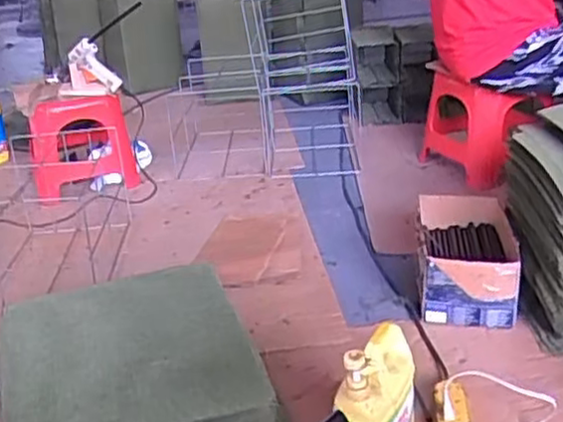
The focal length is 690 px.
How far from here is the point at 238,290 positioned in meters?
1.472

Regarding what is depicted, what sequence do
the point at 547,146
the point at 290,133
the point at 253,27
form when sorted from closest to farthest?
1. the point at 547,146
2. the point at 253,27
3. the point at 290,133

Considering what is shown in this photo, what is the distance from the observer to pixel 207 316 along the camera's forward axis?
100.5 centimetres

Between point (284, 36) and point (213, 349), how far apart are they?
59.77 inches

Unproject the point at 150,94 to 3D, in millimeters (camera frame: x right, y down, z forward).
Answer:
(-485, -433, 2530)

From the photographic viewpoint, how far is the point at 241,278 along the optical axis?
1513 mm

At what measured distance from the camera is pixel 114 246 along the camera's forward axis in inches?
66.93

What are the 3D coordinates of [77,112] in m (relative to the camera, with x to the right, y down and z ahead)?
(-0.548, -0.262, 1.821)

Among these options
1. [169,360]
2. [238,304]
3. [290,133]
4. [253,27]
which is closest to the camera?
[169,360]

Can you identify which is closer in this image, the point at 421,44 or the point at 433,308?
the point at 433,308

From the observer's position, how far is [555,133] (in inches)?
50.81

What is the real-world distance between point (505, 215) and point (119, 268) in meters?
0.865

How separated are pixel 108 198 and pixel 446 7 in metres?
0.999

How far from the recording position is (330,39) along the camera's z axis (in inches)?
85.29

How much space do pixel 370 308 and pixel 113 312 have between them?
0.562 meters

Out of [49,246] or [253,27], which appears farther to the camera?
[253,27]

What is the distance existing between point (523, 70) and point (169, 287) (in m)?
1.056

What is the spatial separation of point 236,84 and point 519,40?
0.908 m

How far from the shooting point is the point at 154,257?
165.6 cm

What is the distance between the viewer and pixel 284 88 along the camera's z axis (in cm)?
222.8

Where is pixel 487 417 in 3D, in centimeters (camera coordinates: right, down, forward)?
(31.3, 31.3, 111.0)

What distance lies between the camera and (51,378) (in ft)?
3.024

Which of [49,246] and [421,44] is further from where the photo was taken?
[421,44]
